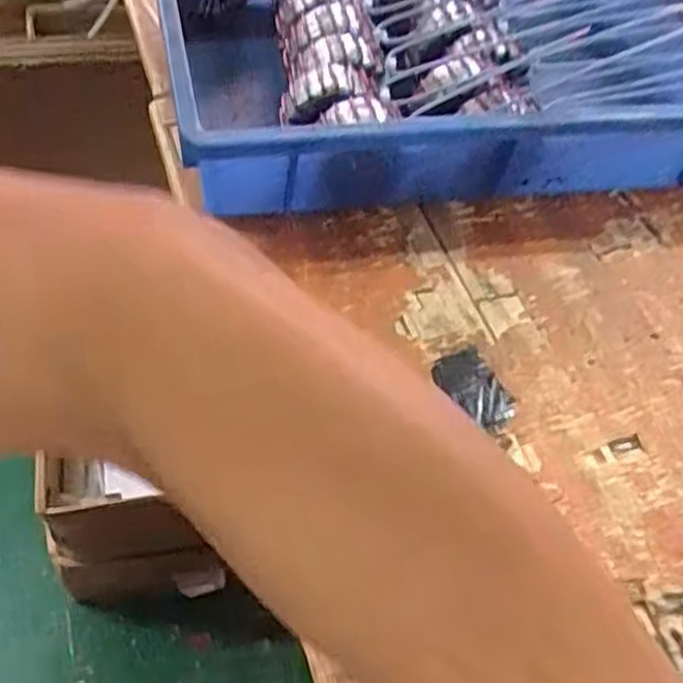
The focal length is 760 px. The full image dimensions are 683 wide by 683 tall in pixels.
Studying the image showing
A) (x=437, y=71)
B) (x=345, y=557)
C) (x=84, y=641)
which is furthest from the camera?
(x=84, y=641)

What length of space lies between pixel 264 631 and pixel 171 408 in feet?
3.445

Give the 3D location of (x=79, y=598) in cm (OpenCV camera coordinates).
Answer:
(-39.3, 38.5, 109.9)

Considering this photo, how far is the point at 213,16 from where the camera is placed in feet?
2.191

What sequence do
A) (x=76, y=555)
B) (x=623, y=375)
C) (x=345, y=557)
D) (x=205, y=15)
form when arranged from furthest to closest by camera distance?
(x=76, y=555) > (x=205, y=15) > (x=623, y=375) > (x=345, y=557)

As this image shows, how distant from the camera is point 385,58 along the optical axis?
1.862 feet

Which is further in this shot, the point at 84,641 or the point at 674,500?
the point at 84,641

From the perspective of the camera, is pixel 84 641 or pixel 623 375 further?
pixel 84 641

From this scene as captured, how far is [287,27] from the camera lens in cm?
59.6

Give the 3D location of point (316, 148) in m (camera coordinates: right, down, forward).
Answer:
(-0.017, -0.116, 0.463)

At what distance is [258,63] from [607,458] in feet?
1.324

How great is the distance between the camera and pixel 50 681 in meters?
1.042

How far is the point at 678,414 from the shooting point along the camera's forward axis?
0.489m

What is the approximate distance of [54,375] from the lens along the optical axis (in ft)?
0.572

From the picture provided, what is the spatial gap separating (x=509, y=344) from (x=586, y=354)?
1.90 inches

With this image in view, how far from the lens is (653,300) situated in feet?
1.784

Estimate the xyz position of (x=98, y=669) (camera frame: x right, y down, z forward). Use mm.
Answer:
(-351, 473, 1062)

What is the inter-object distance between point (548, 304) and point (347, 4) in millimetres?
270

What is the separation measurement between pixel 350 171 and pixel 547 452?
8.25 inches

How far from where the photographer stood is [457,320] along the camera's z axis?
506mm

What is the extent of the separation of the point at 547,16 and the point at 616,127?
14.1 cm

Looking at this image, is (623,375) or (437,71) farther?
(437,71)

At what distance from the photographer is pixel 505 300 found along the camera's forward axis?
0.522 metres
